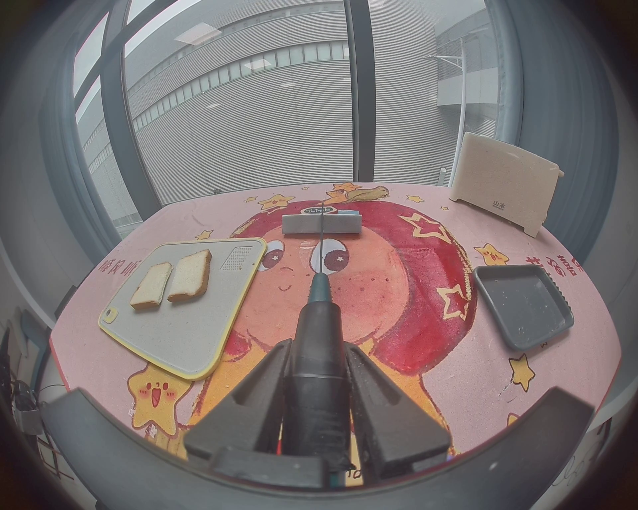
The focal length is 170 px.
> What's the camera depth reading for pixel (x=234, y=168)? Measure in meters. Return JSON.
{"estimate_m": 0.842}
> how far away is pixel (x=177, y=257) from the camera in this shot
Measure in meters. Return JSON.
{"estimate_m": 0.241}
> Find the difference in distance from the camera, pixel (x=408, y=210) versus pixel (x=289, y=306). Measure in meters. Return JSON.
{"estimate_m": 0.138}
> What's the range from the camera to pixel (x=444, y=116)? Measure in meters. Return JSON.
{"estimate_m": 0.510}
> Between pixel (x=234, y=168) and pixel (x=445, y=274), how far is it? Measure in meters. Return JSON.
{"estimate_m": 1.037}
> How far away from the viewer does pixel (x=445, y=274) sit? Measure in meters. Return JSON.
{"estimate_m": 0.177}
